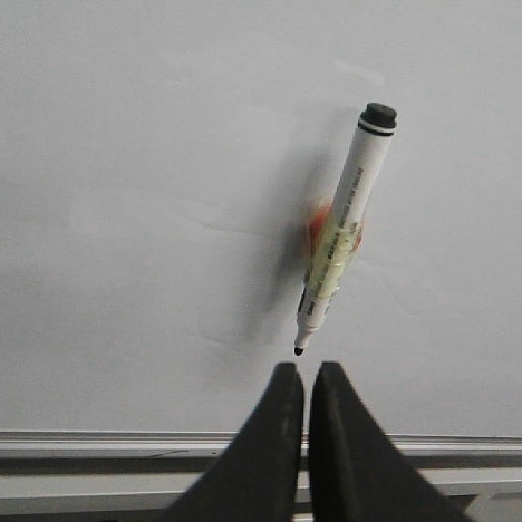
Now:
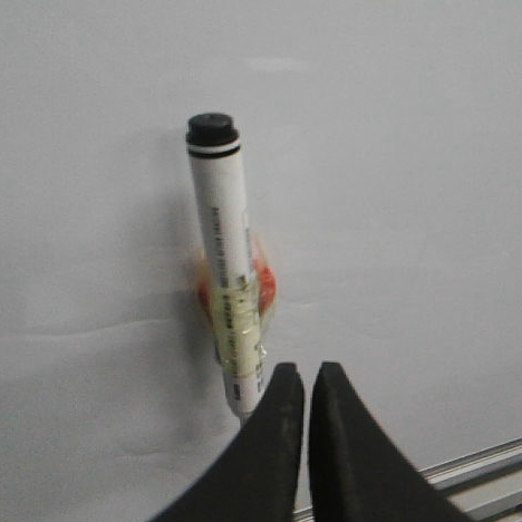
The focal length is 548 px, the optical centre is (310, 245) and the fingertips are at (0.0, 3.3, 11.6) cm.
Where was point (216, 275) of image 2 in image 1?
[338, 217]
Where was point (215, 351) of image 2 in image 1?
[306, 274]
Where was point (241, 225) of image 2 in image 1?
[370, 188]
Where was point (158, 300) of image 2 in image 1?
[278, 225]
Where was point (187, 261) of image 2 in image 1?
[308, 203]
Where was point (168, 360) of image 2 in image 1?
[263, 272]
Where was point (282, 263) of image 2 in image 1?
[369, 229]
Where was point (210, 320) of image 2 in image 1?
[312, 250]
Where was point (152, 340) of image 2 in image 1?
[260, 252]
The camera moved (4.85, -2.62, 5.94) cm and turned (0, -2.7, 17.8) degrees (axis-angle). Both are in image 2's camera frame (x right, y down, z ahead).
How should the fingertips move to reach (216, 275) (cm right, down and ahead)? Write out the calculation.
Same point in image 1: (338, 217)
Lens distortion: small
Without the rotation = (338, 217) rotated by (0, 2.7, -17.8) degrees = (354, 206)
Parallax in x = 354 - 216 = 138 px
Pixels from centre = 354 - 310 = 44 px
Depth = (focal length * move right - pixels from centre * move ahead) / parallax = (548 * 4.85 - 44 * 5.94) / 138 = (2657.8 - 261.36) / 138 = 2396.44 / 138 = 17.4 cm
Right of the camera = (x - centre x) * depth / focal length = (216 - 310) * 17.4 / 548 = -3.0 cm
Down from the camera = (y - centre y) * depth / focal length = (275 - 245) * 17.4 / 548 = 1.0 cm
From the fingertips = (right, down, depth) - fingertips = (-3.0, 1.0, 17.4) - (0.0, 3.3, 11.6) = (-3.0, -2.3, 5.8) cm
Between the fingers? no
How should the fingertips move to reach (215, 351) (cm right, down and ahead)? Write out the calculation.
Same point in image 1: (306, 274)
Lens distortion: small
Without the rotation = (306, 274) rotated by (0, 2.7, -17.8) degrees = (340, 270)
Parallax in x = 340 - 215 = 125 px
Pixels from centre = 340 - 310 = 30 px
Depth = (focal length * move right - pixels from centre * move ahead) / parallax = (548 * 4.85 - 30 * 5.94) / 125 = (2657.8 - 178.2) / 125 = 2479.6 / 125 = 19.8 cm
Right of the camera = (x - centre x) * depth / focal length = (215 - 310) * 19.8 / 548 = -3.4 cm
Down from the camera = (y - centre y) * depth / focal length = (351 - 245) * 19.8 / 548 = 3.8 cm
From the fingertips = (right, down, depth) - fingertips = (-3.4, 3.8, 19.8) - (0.0, 3.3, 11.6) = (-3.4, 0.5, 8.2) cm
Between the fingers? no
